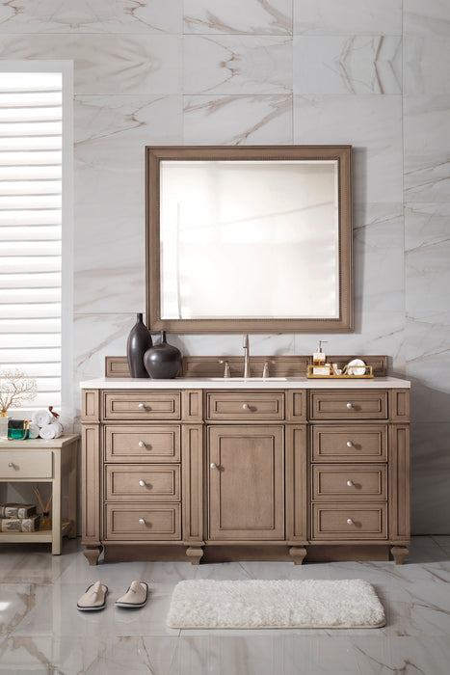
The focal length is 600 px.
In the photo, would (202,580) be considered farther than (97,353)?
No

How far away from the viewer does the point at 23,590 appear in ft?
8.29

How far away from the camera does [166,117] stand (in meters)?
3.32

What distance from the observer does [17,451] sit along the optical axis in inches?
118

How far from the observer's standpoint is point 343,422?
2824 millimetres

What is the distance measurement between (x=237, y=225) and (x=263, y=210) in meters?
0.16

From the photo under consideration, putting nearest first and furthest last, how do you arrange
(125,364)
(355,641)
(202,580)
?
(355,641) < (202,580) < (125,364)

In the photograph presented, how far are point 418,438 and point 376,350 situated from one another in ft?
1.77

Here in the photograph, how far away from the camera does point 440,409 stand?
333cm

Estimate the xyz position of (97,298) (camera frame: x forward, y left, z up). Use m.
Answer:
(3.33, 0.70, 0.22)

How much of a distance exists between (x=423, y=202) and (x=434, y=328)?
697 millimetres

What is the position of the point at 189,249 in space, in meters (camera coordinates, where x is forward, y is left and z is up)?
(3.31, 0.20, 0.48)

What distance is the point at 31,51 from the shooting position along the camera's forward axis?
3330 mm

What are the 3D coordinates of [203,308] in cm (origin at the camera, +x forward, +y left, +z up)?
(331, 12, 16)

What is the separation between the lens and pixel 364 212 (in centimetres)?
332

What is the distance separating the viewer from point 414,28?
10.9 ft

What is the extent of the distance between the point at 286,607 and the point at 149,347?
4.78 ft

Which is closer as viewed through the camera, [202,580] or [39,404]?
[202,580]

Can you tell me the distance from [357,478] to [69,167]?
7.32 ft

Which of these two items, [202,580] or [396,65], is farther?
[396,65]

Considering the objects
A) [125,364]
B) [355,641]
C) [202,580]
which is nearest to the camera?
[355,641]

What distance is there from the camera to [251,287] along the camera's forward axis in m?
3.30

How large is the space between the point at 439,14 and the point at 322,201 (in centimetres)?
122
